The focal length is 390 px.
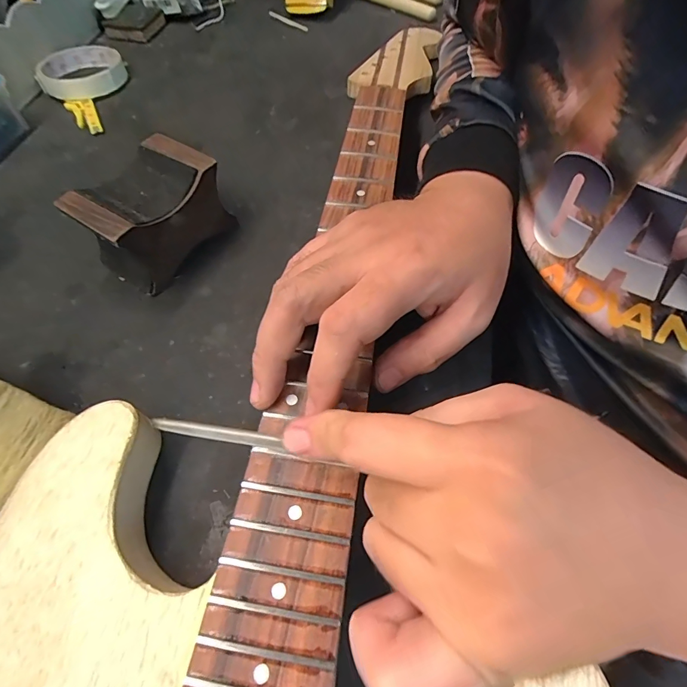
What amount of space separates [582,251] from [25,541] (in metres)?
0.31

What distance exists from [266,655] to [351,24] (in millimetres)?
627

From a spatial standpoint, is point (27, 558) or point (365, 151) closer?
point (27, 558)

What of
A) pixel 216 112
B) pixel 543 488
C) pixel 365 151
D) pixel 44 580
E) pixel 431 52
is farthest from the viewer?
pixel 431 52

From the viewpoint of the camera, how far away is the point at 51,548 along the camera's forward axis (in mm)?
178

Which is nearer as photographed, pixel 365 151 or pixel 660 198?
pixel 660 198

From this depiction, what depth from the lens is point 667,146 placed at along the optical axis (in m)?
0.17

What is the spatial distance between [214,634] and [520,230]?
26.7cm

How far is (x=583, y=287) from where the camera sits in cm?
22.5

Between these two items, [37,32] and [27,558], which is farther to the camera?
[37,32]

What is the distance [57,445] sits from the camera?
0.20 meters

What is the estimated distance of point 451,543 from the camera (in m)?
0.12

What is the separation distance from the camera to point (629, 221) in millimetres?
195

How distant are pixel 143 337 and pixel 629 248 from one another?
29.7cm

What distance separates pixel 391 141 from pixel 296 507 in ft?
0.93

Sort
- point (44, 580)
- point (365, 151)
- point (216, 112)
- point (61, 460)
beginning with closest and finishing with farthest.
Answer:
point (44, 580) → point (61, 460) → point (365, 151) → point (216, 112)

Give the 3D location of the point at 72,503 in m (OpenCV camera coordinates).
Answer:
(-0.129, 0.076, 0.187)

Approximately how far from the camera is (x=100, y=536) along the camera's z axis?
0.591 ft

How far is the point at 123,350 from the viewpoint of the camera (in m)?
0.27

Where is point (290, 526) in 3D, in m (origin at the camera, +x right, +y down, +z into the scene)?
(-0.024, 0.082, 0.177)

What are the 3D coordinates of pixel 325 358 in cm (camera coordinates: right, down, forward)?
(-0.8, 0.7, 18.1)

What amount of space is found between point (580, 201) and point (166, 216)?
25.2cm

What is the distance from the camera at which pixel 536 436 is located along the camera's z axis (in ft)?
0.42
